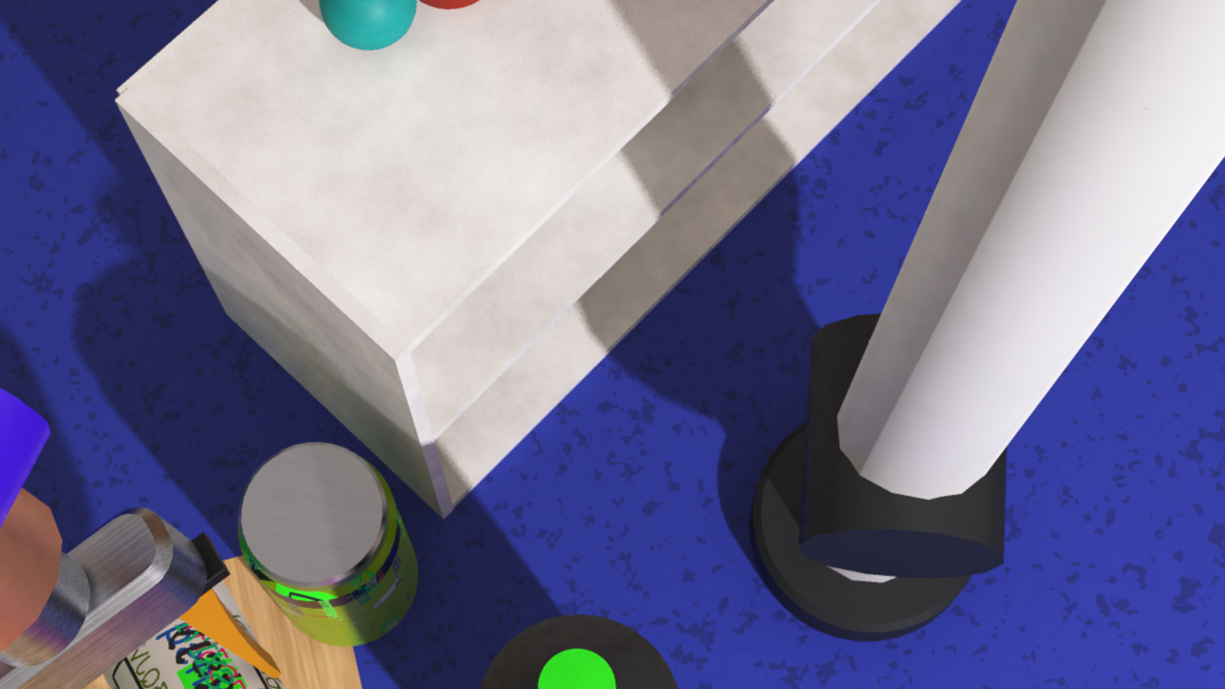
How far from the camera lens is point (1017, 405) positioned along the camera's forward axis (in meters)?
0.76

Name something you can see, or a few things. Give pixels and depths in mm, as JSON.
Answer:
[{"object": "jar", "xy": [328, 544], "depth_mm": 945}]

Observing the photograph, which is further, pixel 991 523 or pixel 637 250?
pixel 637 250

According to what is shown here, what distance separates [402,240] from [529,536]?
0.29 m

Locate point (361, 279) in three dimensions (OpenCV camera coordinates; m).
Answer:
(-0.108, -0.028, 0.850)

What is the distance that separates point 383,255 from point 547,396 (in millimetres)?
280

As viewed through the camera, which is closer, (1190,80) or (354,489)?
(1190,80)

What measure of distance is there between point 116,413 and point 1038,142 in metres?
0.70

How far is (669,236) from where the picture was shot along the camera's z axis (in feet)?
3.77

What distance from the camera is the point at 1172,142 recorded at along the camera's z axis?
1.728 ft

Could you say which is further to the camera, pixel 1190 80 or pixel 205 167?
pixel 205 167

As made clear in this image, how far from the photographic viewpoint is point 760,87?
3.384 ft

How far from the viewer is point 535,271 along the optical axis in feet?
3.27

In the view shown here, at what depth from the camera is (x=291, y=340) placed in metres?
1.02

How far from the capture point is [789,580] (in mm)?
1057

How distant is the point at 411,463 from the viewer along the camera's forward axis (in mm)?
1034

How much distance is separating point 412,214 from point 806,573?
1.078 ft

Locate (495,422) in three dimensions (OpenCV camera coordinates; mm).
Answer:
(-66, 44, 1113)
